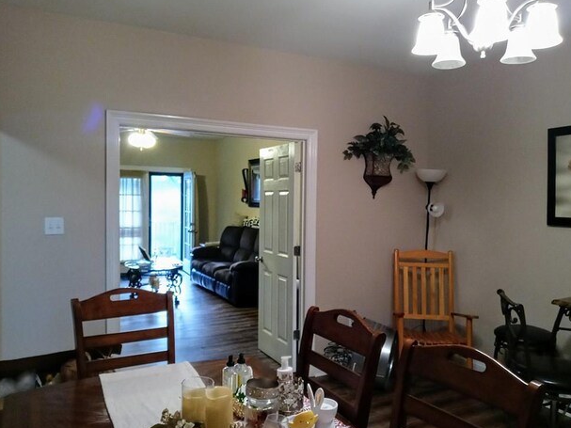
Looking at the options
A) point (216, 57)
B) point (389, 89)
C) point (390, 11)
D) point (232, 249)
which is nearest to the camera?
point (390, 11)

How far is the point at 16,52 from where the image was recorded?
2525mm

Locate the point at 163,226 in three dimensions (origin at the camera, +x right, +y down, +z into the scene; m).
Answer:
(-2.43, 0.24, 8.48)

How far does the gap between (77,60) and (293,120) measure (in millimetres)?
1557

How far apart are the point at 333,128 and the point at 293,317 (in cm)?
161

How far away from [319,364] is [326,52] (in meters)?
2.43

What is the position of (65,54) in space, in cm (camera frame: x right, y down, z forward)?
(-137, -99, 265)

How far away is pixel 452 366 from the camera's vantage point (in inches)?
51.5

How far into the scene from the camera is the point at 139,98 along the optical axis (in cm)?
284

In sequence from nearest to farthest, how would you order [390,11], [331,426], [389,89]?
[331,426] < [390,11] < [389,89]

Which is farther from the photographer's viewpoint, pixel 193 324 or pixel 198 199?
pixel 198 199

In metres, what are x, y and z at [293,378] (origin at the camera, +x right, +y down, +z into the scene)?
(0.02, 0.54, 1.39)

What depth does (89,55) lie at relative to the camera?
8.89 ft

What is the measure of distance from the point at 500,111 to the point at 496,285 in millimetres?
1382

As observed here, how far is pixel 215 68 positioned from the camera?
3076 millimetres

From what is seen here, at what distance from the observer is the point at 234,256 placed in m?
6.70

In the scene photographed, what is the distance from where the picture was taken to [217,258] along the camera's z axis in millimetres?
7264

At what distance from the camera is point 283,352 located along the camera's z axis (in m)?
3.71

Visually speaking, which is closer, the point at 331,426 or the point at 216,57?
the point at 331,426

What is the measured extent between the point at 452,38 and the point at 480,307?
101 inches

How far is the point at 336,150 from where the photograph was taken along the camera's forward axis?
3.57m

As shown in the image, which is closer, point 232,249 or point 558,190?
point 558,190

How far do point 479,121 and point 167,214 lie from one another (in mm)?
6416
